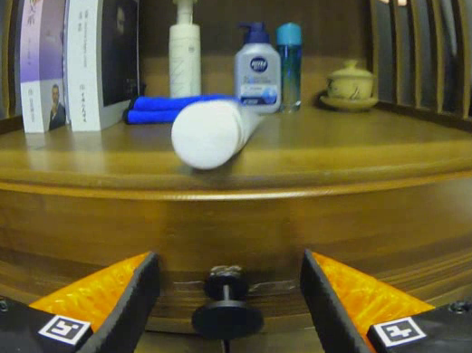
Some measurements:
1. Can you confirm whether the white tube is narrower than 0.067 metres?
Yes.
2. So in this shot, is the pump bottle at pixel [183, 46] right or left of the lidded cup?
Left.
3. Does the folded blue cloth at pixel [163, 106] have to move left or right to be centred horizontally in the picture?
Right.
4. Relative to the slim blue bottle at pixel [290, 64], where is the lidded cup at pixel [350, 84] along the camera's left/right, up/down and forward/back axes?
0.087 metres to the right, 0.031 metres down and 0.005 metres back.
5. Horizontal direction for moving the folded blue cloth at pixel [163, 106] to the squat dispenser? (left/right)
Right.
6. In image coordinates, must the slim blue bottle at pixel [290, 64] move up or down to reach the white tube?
Down.
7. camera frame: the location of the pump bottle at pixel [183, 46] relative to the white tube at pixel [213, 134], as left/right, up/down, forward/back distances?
0.062 metres to the left, 0.141 metres up and 0.222 metres forward.
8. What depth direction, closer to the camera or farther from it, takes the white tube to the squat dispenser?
Farther.
